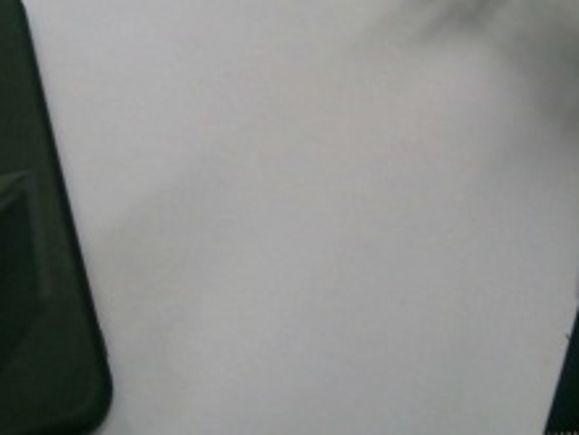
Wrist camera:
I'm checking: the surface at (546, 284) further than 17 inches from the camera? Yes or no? No
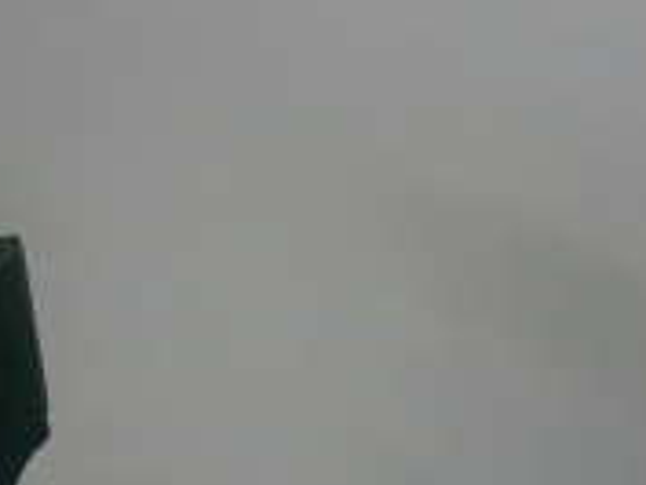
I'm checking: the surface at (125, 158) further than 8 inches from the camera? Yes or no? Yes
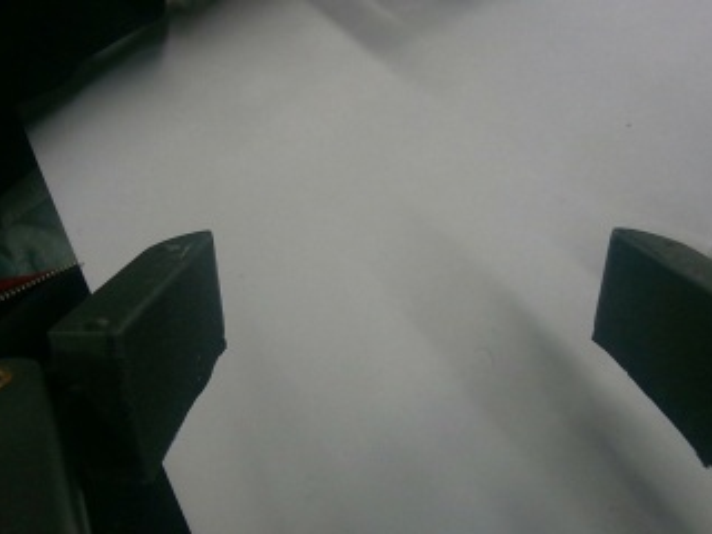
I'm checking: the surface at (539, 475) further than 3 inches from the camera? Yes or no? Yes
